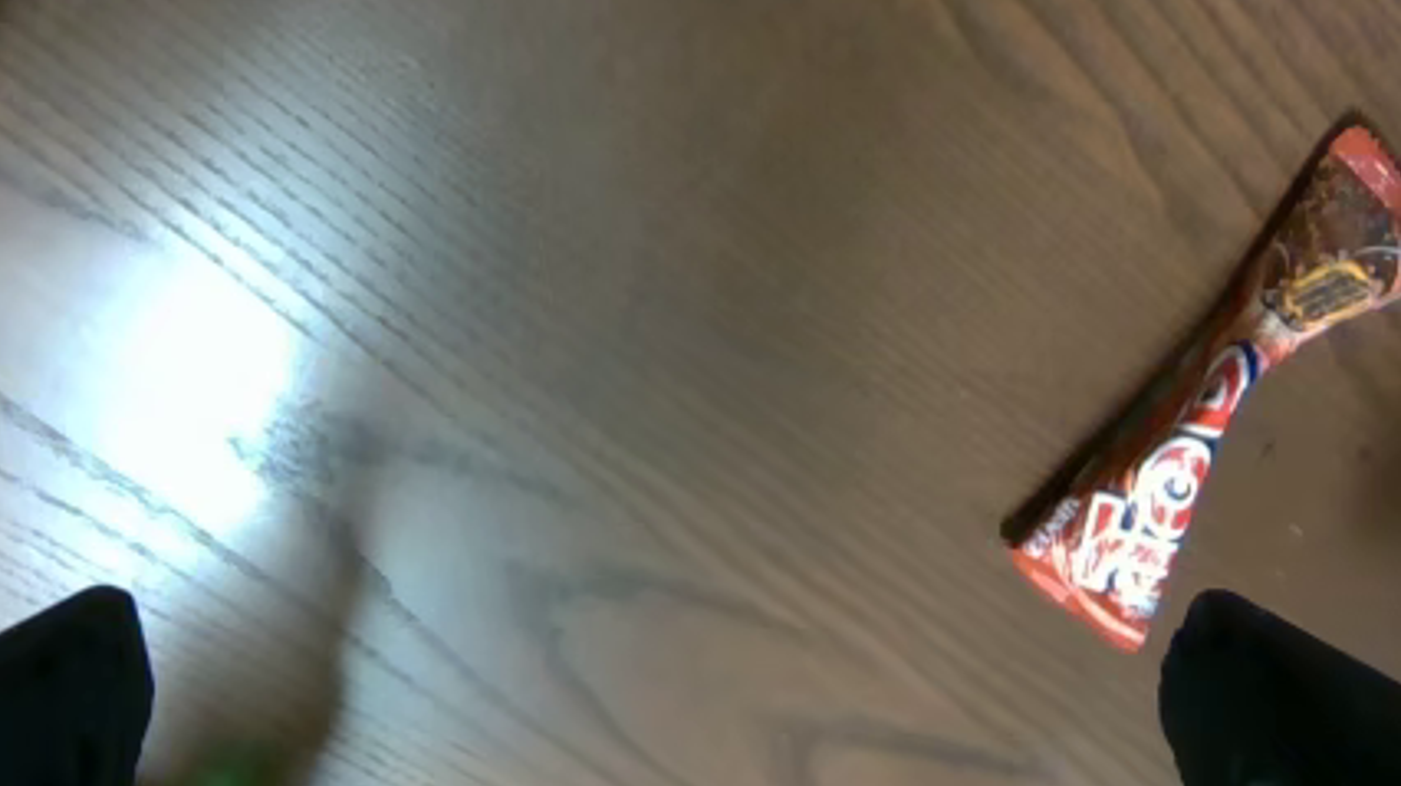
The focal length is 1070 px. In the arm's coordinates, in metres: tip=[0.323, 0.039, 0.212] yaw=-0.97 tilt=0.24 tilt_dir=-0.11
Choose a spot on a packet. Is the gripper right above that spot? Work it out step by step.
Packet: at (1356, 241)
Spot straight below the gripper: (527, 181)
Gap right in the picture ≈ 0.253 m
Gap up in the picture ≈ -0.018 m
Picture right, in the arm's axes = (cos(yaw), sin(yaw)) = (cos(-0.97), sin(-0.97)) = (0.565, -0.825)
Picture up, in the arm's axes = (-sin(yaw), cos(yaw)) = (0.825, 0.565)
Move = gap right · picture right + gap up · picture up = 0.253 · (0.565, -0.825) + (-0.018) · (0.825, 0.565) = (0.128, -0.219) m
New position = tip + move = (0.323, 0.039) + (0.128, -0.219) = (0.451, -0.180) m
Length of the move = √(0.128² + (-0.219)²) = 0.254 m
Lined up (within 0.02 m)? 0.254 ≥ 0.02, so no
